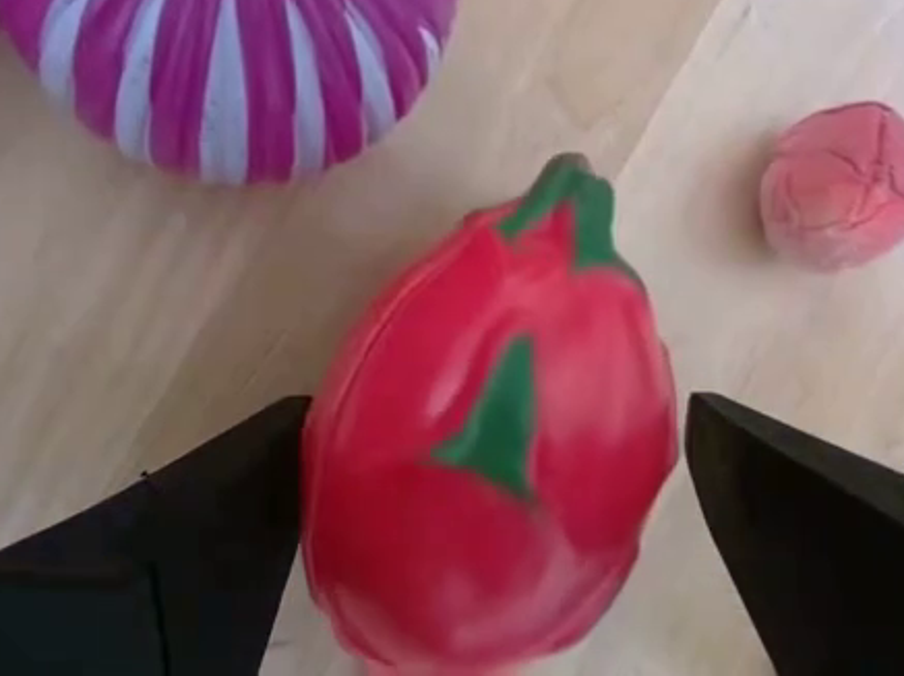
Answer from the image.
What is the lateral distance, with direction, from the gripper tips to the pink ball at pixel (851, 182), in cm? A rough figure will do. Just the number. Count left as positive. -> -6
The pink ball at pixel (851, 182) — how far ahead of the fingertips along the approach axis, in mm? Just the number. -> 24
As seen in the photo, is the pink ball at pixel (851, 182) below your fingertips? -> no
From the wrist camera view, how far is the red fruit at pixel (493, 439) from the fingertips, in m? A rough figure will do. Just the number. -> 0.03
